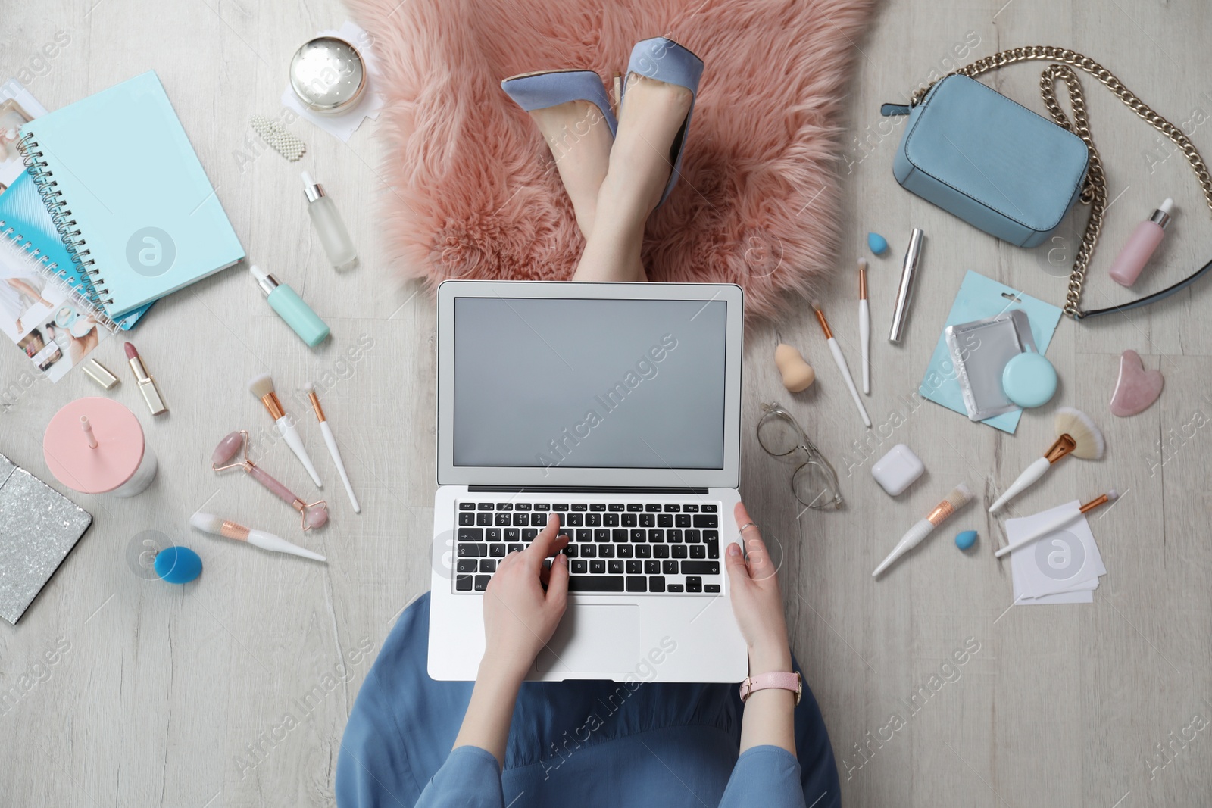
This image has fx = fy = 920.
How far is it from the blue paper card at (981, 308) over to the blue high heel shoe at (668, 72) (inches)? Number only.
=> 18.6
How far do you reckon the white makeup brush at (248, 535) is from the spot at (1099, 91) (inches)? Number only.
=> 46.1
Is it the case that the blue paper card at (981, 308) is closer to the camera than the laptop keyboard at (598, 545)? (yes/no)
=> No
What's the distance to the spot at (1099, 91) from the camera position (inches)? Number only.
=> 45.6
